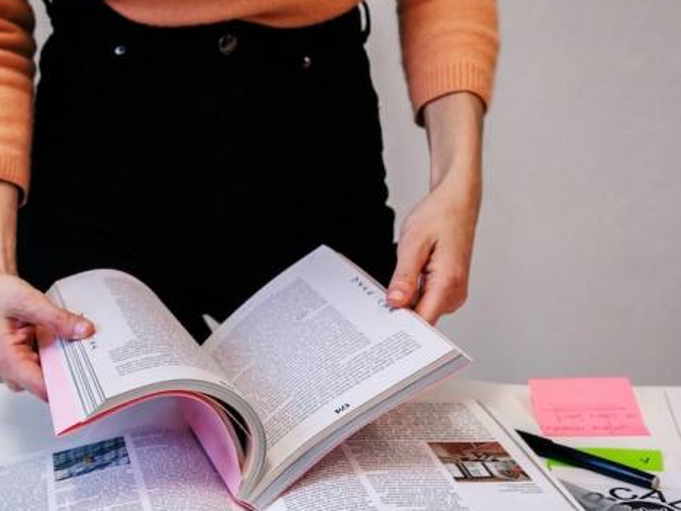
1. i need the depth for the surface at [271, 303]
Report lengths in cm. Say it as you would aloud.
Ninety-nine centimetres
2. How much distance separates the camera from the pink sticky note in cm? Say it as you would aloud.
One hundred five centimetres
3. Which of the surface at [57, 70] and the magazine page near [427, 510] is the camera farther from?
The surface at [57, 70]
